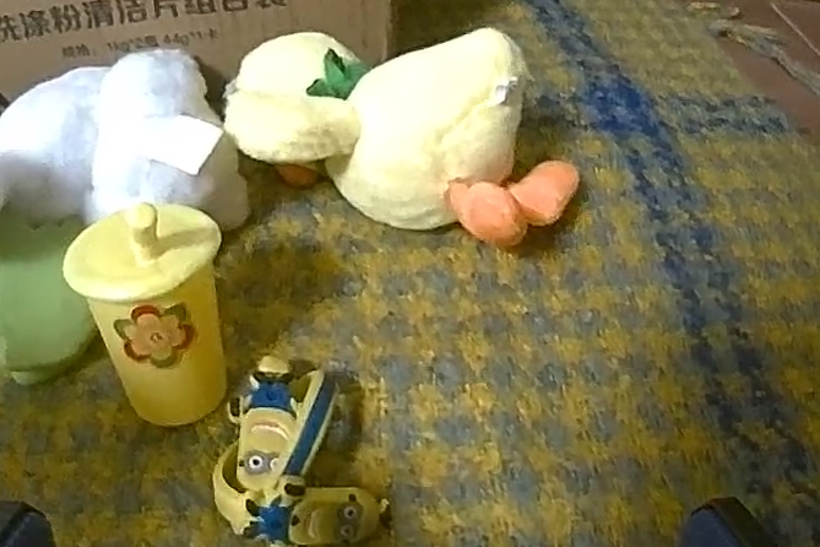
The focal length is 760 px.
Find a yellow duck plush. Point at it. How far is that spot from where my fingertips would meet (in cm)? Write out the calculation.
Where the fingertips would meet: at (372, 498), depth ≈ 12.9 cm
Yellow duck plush: at (413, 135), depth ≈ 23.5 cm
Forward = object depth - fingertip depth = 23.5 - 12.9 = 10.6 cm
Right of the fingertips ≈ 1.4 cm
Down from the fingertips ≈ -8.5 cm
Straight-line distance = √(forward² + right² + down²) = √(10.6² + 1.4² + (-8.5)²) = 13.7 cm
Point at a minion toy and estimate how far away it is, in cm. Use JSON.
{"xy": [283, 407], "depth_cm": 20.2}
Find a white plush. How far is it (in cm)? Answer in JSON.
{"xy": [80, 141], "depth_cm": 23.8}
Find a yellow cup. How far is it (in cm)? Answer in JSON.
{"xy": [141, 263], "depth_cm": 18.7}
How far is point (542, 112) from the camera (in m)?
0.328
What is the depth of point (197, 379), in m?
0.210
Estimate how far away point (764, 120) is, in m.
0.323
